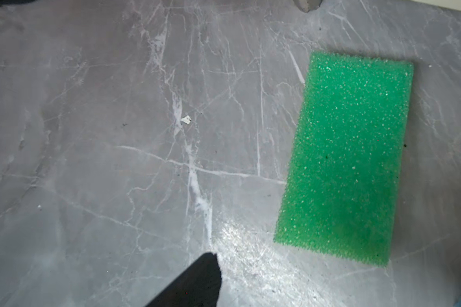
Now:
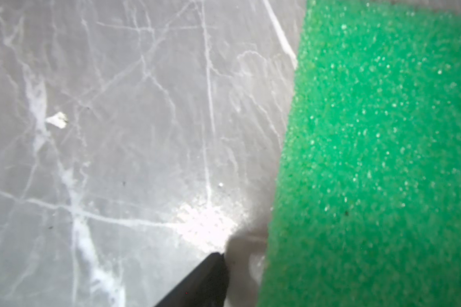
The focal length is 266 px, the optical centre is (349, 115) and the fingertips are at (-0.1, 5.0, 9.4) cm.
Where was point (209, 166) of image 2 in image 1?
[259, 143]
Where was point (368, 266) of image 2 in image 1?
[336, 184]
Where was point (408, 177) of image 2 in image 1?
[357, 139]
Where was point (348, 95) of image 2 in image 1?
[329, 100]
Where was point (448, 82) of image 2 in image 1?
[378, 92]
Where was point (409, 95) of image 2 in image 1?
[358, 99]
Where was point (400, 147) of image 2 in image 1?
[353, 124]
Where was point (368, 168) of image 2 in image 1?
[338, 135]
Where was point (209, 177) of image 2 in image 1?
[259, 148]
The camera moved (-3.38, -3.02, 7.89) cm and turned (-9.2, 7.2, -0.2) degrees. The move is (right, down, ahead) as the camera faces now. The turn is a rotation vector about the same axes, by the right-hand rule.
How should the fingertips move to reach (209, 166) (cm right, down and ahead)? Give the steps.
Match in image 1: (259, 143)
Lens distortion: small
With the camera's turn undone = (259, 143) rotated by (9.2, -7.2, 0.2) degrees = (220, 100)
Disparity in y = 100 − 166 = -66 px
Pixels from centre = 100 − 115 = -15 px
Depth = (focal length × move down − pixels from centre × move ahead) ÷ disparity = (266 × (-3.02) − (-15) × 7.89) ÷ (-66) = (-803.32 − (-118.35)) ÷ (-66) = -684.97 ÷ (-66) = 10.4 cm
Right of the camera = (x − centre x) × depth ÷ focal length = (209 − 349) × 10.4 ÷ 266 = -5.5 cm
Down from the camera = (y − centre y) × depth ÷ focal length = (166 − 115) × 10.4 ÷ 266 = 2.0 cm
From the fingertips = (right, down, depth) − fingertips = (-5.5, 2.0, 10.4) − (-0.1, 5.0, 9.4) = (-5.4, -3.0, 1.0) cm
If I closed now, would that point be between the fingertips? no
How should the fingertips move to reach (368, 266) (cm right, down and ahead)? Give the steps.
Match in image 1: (336, 184)
Lens distortion: small
With the camera's turn undone = (336, 184) rotated by (9.2, -7.2, 0.2) degrees = (303, 140)
Disparity in y = 140 − 266 = -126 px
Pixels from centre = 140 − 115 = 25 px
Depth = (focal length × move down − pixels from centre × move ahead) ÷ disparity = (266 × (-3.02) − 25 × 7.89) ÷ (-126) = (-803.32 − 197.25) ÷ (-126) = -1000.57 ÷ (-126) = 7.9 cm
Right of the camera ≈ 0.6 cm
Down from the camera ≈ 4.2 cm
From the fingertips = (right, down, depth) − fingertips = (0.6, 4.2, 7.9) − (-0.1, 5.0, 9.4) = (0.7, -0.8, -1.5) cm
If I closed now, would that point be between the fingertips? maybe
